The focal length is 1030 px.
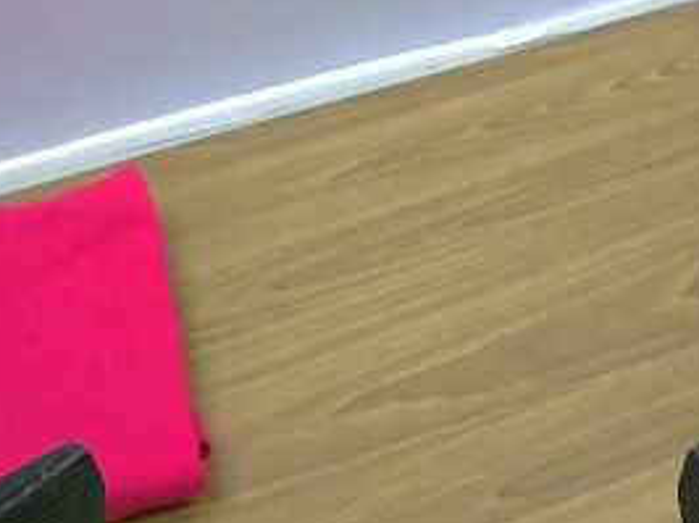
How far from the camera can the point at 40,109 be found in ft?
2.110

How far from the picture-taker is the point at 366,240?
1.872ft

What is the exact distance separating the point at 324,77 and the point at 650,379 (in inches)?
12.23

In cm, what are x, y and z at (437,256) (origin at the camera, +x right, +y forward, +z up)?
(4.8, 55.7, 0.2)

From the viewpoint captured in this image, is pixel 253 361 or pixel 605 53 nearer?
pixel 253 361

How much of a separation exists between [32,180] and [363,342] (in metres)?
0.250

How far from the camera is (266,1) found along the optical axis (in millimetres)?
647

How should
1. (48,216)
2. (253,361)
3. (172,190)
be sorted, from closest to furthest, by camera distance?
(253,361) < (48,216) < (172,190)

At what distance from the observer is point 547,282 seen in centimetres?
53.6

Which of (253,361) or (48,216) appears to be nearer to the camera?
(253,361)

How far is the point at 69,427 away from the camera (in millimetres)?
462

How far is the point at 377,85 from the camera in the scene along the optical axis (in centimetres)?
67.4

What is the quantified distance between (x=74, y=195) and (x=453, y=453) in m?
0.249

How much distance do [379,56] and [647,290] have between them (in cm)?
26.4

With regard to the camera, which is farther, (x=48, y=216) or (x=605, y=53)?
(x=605, y=53)

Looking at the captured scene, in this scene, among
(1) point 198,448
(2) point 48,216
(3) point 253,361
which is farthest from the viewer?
(2) point 48,216

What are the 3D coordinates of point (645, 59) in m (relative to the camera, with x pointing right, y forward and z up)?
(0.193, 0.670, 0.132)

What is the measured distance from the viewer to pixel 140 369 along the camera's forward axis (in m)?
0.482

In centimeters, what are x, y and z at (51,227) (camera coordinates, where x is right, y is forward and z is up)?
(-15.5, 55.3, 1.7)

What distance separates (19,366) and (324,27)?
0.301 m

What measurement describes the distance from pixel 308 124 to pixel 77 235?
0.170 meters

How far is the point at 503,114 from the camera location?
2.098ft

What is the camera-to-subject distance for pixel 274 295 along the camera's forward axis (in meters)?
0.547
